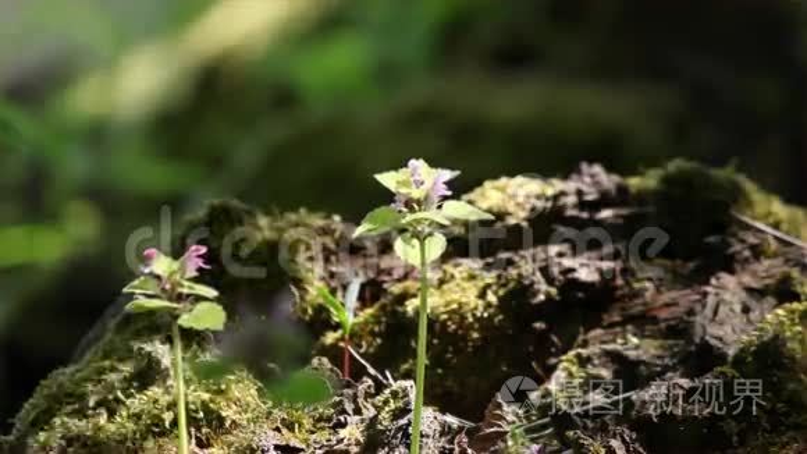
**Question:** How wide must the gripper open to fit around the purple flower cluster @ x=427, y=180?
**Answer:** 1.7 centimetres

**Question:** Please tell me the depth of the small sprout @ x=344, y=316 as seen from the camera.
(A) 45.5 centimetres
(B) 28.2 centimetres
**Answer:** A

**Question:** Whats the length of the small sprout @ x=344, y=316
(A) 1.7 centimetres
(B) 2.8 centimetres
**Answer:** B

**Question:** Let me check the distance from the purple flower cluster @ x=427, y=180 to the green leaf @ x=301, y=389.
(A) 1.1 centimetres
(B) 3.6 centimetres
(C) 6.4 centimetres
(D) 2.0 centimetres
**Answer:** C

